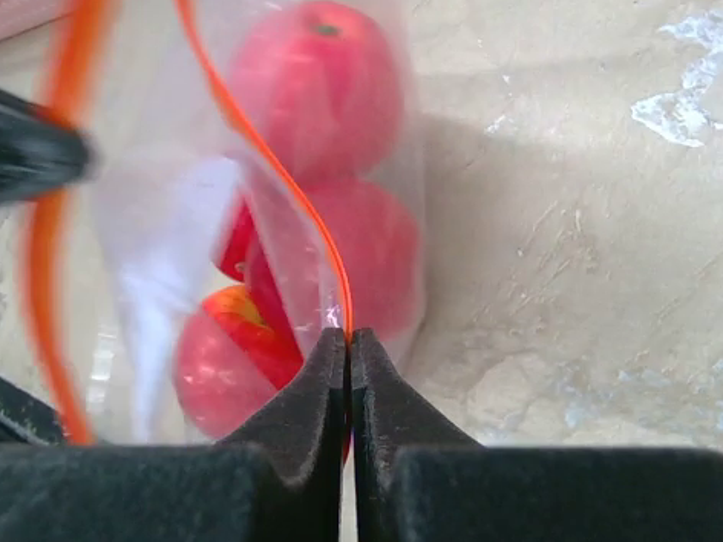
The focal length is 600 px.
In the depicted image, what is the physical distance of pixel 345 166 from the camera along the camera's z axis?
252 millimetres

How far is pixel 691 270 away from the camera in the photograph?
241 mm

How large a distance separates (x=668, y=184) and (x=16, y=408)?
0.499 m

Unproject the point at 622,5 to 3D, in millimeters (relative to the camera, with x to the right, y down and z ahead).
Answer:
(119, -122, 275)

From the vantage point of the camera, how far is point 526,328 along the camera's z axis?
0.895ft

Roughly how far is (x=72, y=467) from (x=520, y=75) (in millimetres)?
299

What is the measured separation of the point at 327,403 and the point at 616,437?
189 mm

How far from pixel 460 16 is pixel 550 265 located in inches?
5.77

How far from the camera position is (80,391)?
0.442m

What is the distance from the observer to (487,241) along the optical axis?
29.0 centimetres

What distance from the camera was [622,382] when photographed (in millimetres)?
247

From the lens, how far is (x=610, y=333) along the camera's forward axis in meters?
0.253

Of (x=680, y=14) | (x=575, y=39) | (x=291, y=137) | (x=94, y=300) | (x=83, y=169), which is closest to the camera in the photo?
(x=83, y=169)

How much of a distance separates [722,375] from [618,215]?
3.00 inches

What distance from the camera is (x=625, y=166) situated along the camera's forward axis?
0.859ft

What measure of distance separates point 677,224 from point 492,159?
9.0cm

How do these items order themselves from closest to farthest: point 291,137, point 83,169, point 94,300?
point 83,169 < point 291,137 < point 94,300

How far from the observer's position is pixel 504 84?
11.84 inches

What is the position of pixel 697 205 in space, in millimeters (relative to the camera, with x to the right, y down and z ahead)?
(136, -26, 244)

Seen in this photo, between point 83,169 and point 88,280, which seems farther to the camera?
point 88,280

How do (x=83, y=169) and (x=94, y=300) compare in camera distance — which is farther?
(x=94, y=300)

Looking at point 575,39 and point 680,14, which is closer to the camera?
point 680,14

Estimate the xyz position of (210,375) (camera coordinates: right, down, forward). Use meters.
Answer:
(-0.070, 0.048, 0.276)
